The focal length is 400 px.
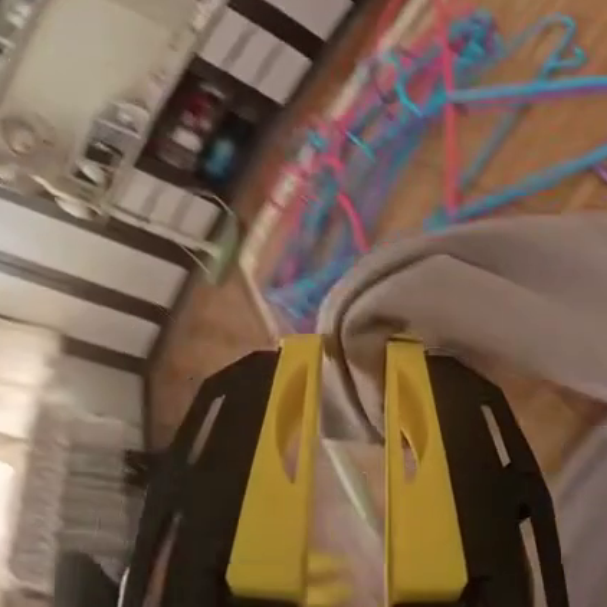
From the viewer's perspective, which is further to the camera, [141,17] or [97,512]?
[141,17]

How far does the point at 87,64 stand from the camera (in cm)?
242.9

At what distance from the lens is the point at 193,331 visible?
2.779m

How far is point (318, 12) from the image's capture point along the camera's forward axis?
230.7 centimetres

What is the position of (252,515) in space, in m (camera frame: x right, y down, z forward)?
(-0.010, 0.038, 0.067)

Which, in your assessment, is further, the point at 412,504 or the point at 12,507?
the point at 12,507

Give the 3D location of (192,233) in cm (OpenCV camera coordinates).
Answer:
(-78.8, -50.0, 281.1)

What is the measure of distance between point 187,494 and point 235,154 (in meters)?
2.987

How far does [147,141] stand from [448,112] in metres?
2.642

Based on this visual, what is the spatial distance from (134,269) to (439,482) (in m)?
3.080

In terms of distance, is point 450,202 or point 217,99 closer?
point 450,202

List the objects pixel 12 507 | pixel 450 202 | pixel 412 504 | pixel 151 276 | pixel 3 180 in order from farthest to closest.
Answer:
pixel 151 276, pixel 3 180, pixel 12 507, pixel 450 202, pixel 412 504

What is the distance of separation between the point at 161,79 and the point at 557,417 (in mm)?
3102

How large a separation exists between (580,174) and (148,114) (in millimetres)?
2856

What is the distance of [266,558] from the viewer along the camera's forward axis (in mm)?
59

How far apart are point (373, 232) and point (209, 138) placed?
2589 mm

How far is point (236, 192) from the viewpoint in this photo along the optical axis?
283.2 centimetres

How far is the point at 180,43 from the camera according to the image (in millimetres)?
2465

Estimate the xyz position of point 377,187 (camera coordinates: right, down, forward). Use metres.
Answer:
(0.092, -0.149, 0.502)

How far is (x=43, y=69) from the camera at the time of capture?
232.6 centimetres

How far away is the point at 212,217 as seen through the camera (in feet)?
9.292

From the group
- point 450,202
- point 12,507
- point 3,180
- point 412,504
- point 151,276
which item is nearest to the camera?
point 412,504

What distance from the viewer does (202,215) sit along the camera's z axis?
2804mm
